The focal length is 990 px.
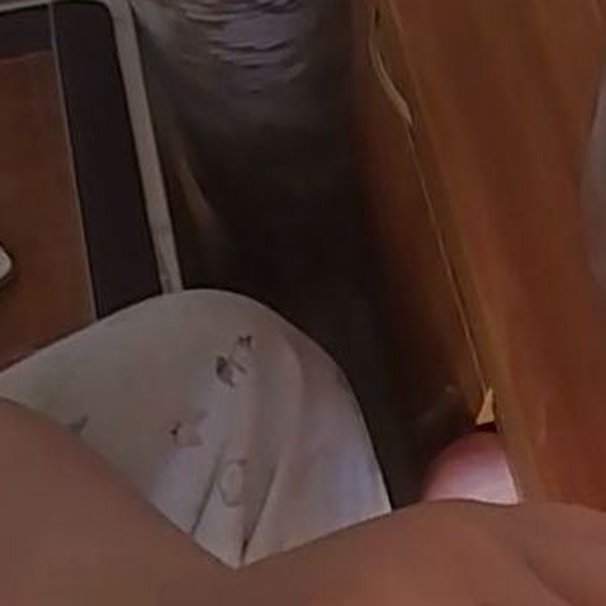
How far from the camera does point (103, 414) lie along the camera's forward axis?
431 millimetres

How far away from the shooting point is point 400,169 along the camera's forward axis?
0.863 m

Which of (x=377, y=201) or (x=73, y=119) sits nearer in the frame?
(x=73, y=119)

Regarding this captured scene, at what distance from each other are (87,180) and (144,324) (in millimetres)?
350

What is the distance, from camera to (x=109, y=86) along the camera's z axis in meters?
0.772

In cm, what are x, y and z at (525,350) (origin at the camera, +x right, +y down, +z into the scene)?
(7.3, 1.6, 32.0)

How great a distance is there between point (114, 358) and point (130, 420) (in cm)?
3.6

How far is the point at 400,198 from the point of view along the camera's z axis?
0.896 metres

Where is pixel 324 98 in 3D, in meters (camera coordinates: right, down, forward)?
(0.018, -0.161, 0.796)

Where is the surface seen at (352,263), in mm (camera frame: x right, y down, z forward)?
(53, -40, 1021)

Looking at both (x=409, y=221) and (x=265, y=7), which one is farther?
(x=409, y=221)

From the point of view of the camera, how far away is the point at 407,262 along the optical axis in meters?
0.966

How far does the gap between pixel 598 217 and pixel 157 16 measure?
0.517 m

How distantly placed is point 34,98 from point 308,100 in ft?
0.680

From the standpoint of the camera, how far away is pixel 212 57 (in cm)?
75.5

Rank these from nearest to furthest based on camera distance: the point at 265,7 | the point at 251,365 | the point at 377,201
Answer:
the point at 251,365
the point at 265,7
the point at 377,201

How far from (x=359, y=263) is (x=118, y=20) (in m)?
0.352

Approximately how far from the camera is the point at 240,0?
699 mm

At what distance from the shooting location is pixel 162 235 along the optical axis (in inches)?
27.53

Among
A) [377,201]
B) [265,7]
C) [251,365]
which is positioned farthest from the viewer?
[377,201]

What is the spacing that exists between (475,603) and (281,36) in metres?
0.638

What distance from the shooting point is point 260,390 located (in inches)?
16.55

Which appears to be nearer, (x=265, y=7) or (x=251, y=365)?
(x=251, y=365)
